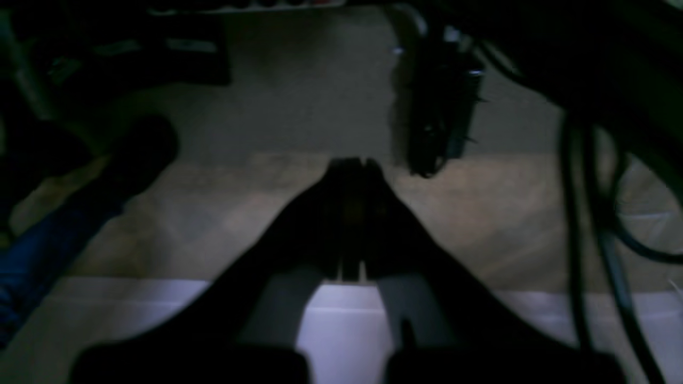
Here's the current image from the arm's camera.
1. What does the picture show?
A dim, blurry view past a dark gripper of a greyish-brown surface, with black cables on the right, dark objects along the top and something blue at the lower left.
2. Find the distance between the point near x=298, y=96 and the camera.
approx. 0.629 m
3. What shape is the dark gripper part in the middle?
Roughly triangular, narrowing towards the top
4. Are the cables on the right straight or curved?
Curved and hanging loosely
